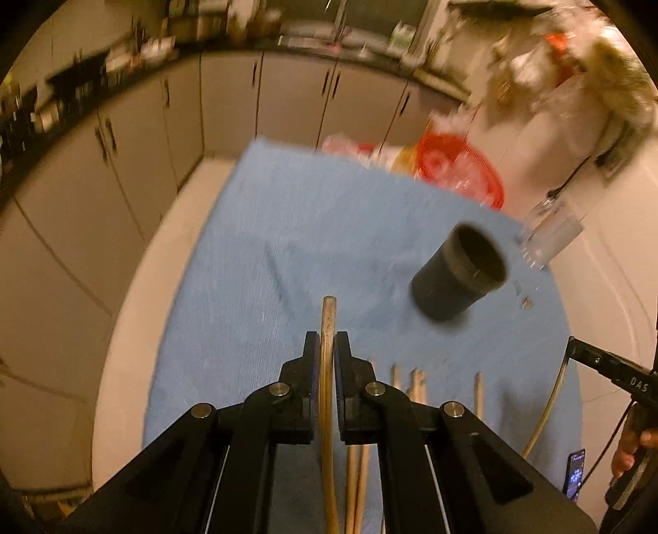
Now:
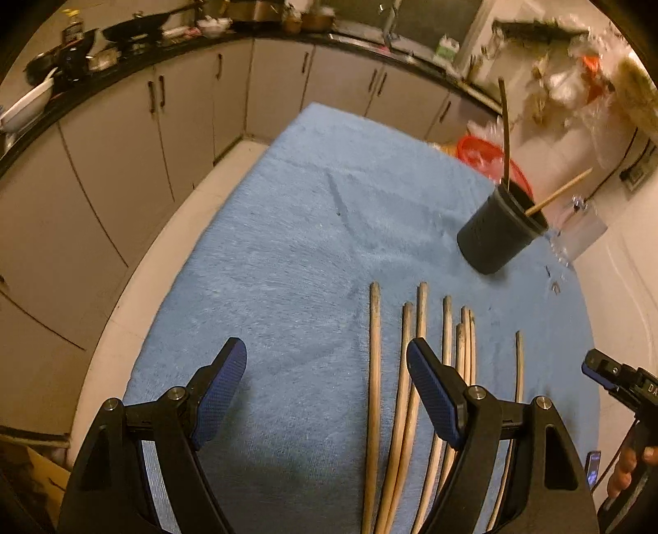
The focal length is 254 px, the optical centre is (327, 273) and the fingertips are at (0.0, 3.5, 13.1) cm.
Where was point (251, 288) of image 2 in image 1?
[211, 395]
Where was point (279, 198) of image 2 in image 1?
[220, 292]
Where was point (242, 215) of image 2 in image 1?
[188, 319]
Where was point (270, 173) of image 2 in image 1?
[209, 260]
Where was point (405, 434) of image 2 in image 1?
[360, 477]
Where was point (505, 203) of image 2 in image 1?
[456, 265]
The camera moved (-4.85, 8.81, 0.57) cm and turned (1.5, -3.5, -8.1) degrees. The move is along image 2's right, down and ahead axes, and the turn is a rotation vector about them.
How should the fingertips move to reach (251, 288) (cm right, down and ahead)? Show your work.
In image 1: (211, 395)
Lens distortion: too large to triangulate
Depth by eye: about 18.9 cm
Right of the camera: about -5.8 cm
Down from the camera: about 1.2 cm
From the fingertips = (right, down, depth) - fingertips = (-5.8, 1.2, 18.9) - (0.0, 3.5, 13.1) = (-5.8, -2.3, 5.8) cm
Would closing now pinch that exact spot? no
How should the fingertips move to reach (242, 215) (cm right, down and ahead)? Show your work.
In image 1: (188, 319)
Lens distortion: too large to triangulate
Depth by eye: about 22.4 cm
Right of the camera: about -8.0 cm
Down from the camera: about -5.5 cm
From the fingertips = (right, down, depth) - fingertips = (-8.0, -5.5, 22.4) - (0.0, 3.5, 13.1) = (-8.0, -9.0, 9.3) cm
Would closing now pinch that exact spot? no
